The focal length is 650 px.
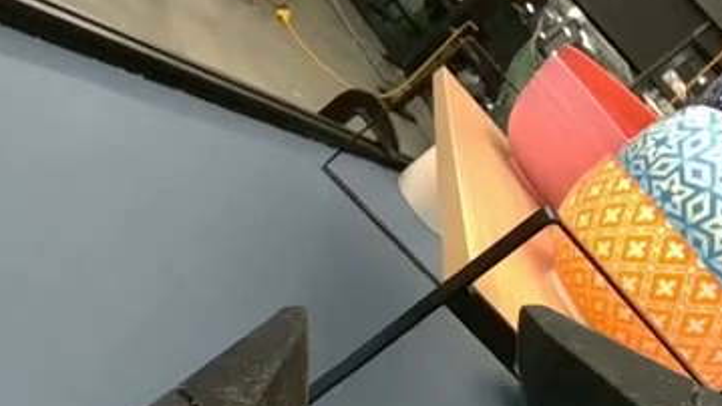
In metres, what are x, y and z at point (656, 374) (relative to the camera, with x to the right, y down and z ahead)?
(0.036, 0.021, 0.078)

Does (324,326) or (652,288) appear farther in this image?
(324,326)

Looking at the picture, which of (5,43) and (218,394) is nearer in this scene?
(218,394)

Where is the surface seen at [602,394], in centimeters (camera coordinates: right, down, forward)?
(2.9, 2.3, 7.7)

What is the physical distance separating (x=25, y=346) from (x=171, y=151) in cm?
19.4

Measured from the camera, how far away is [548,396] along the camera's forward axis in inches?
3.56

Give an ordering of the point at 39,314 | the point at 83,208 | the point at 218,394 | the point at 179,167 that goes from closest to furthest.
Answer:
the point at 218,394 < the point at 39,314 < the point at 83,208 < the point at 179,167

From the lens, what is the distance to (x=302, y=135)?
598 mm

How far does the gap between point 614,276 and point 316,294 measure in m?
0.211

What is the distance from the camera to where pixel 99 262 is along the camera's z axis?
0.926 ft

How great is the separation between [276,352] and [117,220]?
251 millimetres

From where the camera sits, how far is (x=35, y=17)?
36.1 centimetres

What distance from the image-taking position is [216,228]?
0.378 meters

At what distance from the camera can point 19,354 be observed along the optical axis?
0.721 ft

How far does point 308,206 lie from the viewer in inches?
19.89

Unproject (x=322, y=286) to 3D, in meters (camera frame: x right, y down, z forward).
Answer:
(-0.025, 0.055, 0.430)

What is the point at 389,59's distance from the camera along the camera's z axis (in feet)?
10.257

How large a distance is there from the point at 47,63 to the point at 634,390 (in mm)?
371

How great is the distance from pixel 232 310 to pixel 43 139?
0.407 ft

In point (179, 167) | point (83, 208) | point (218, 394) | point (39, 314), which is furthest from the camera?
point (179, 167)

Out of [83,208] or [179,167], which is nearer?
[83,208]

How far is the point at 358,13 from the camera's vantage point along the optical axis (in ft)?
10.312

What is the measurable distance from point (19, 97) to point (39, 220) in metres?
0.084
